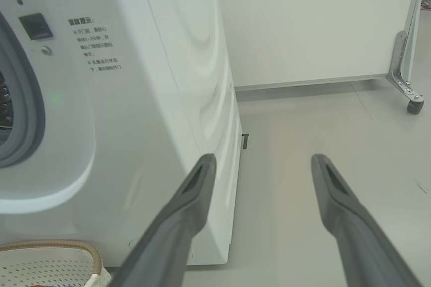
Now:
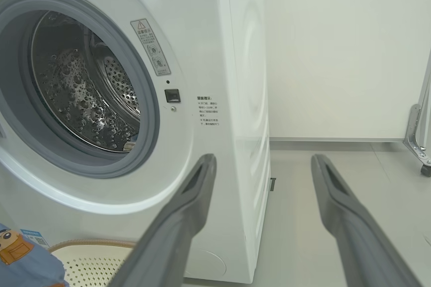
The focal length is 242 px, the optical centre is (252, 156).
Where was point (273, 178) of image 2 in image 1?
[245, 134]
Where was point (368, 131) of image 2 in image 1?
[348, 68]
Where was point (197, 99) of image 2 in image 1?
[70, 24]
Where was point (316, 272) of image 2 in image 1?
[299, 238]
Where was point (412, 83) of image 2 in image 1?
[397, 4]
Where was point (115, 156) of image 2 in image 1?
[5, 135]
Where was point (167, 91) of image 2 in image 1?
[24, 19]
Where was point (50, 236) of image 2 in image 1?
out of view
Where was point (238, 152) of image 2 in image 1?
[167, 109]
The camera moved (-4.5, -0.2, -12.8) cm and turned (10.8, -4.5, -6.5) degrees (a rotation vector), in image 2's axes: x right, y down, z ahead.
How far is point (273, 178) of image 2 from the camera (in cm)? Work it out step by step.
Same point in image 1: (245, 134)
Lens distortion: small
Without the rotation = (245, 134) rotated by (-10.8, 4.5, 6.5) degrees = (264, 180)
Shift in x = 264 - 273 = -9 px, too small to triangulate
Estimated depth ≈ 102.7 cm
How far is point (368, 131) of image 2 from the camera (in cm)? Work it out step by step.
Same point in image 1: (348, 68)
Lens distortion: small
Without the rotation = (348, 68) rotated by (-10.8, 4.5, 6.5) degrees = (373, 127)
Shift in x = 373 - 368 = 5 px, too small to triangulate
Estimated depth ≈ 109.1 cm
